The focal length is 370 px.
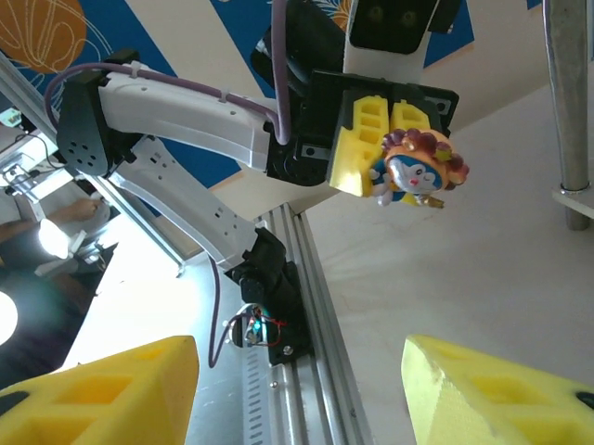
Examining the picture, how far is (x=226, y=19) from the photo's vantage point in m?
0.599

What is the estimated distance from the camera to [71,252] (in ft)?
3.914

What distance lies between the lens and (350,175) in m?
0.184

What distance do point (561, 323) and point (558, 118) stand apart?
21.9 cm

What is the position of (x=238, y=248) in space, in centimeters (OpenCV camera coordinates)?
(-7.7, 3.5, 49.0)

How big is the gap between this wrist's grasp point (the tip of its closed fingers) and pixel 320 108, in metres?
0.181

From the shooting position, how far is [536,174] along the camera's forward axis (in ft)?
1.818

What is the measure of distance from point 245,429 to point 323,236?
35.2cm

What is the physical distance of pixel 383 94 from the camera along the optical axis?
0.746 feet

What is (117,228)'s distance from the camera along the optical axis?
1.218 meters

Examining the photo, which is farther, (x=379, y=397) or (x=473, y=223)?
(x=473, y=223)

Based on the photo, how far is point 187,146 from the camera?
2.466ft

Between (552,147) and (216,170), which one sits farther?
(216,170)

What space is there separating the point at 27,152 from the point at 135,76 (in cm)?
58.7

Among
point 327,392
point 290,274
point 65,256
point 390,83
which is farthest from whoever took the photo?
point 65,256

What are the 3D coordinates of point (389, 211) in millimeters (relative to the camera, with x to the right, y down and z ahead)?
(170, -19, 659)

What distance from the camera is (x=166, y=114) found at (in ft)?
1.195

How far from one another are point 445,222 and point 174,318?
0.544 m

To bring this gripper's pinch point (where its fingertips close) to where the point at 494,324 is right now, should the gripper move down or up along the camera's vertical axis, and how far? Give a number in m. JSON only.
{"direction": "down", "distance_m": 0.086}

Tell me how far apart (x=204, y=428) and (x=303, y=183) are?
38.8 centimetres

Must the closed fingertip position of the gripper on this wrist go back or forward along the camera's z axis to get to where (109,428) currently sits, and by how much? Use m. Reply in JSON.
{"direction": "back", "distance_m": 0.039}

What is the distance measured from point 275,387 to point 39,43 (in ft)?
2.126

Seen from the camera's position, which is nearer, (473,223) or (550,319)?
(550,319)

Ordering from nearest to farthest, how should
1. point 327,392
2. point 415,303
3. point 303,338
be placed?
point 327,392, point 415,303, point 303,338

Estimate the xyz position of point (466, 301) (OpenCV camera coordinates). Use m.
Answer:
(0.217, 0.100, 0.459)

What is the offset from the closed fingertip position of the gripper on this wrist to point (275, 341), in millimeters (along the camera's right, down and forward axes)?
(-31, 145, 452)

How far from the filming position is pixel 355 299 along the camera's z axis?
1.805 ft
